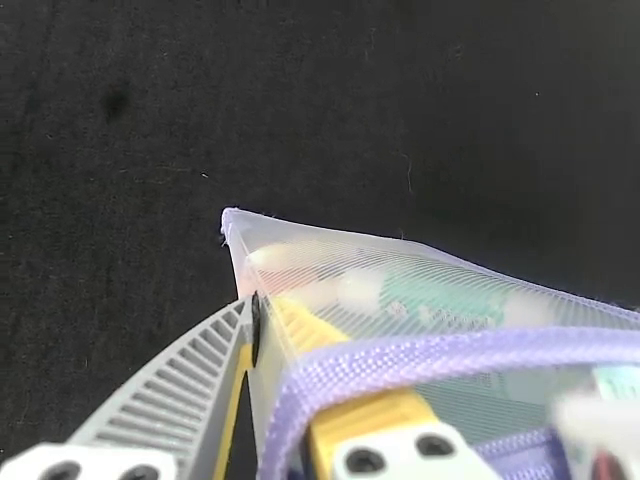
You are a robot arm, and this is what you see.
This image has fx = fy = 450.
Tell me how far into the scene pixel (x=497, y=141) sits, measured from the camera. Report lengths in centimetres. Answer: around 31 centimetres
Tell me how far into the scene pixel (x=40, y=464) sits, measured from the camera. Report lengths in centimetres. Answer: around 7 centimetres
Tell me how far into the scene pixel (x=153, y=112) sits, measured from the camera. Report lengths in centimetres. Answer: around 26 centimetres
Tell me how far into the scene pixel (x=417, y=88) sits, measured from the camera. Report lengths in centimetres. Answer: around 30 centimetres
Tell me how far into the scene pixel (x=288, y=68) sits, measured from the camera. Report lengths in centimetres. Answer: around 28 centimetres
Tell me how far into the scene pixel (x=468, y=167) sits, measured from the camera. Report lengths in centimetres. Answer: around 31 centimetres
